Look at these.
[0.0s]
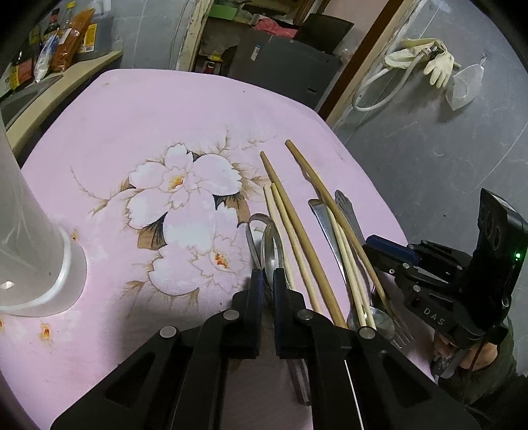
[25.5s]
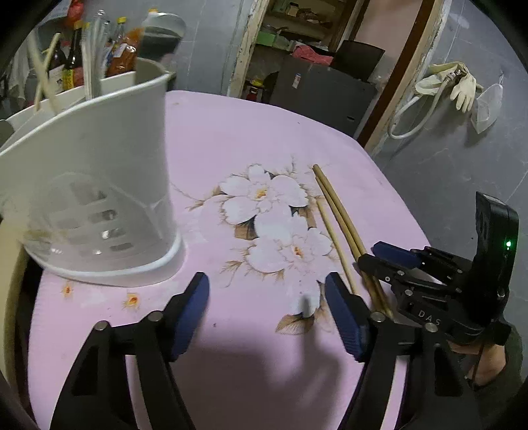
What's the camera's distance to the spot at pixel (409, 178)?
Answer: Approximately 77.8 cm.
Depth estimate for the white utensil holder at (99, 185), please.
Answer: Approximately 6.2 cm.
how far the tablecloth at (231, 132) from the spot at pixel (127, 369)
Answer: Approximately 30.7 cm.
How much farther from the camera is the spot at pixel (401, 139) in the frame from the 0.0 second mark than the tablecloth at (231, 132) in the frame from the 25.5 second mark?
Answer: 37.5 cm.
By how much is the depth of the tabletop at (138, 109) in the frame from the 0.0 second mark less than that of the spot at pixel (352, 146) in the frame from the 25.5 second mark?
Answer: 21.7 cm.
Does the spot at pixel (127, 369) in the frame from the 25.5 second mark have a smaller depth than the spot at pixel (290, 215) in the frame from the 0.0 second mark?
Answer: Yes.
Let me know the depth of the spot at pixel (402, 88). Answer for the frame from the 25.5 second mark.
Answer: Approximately 61.4 cm.
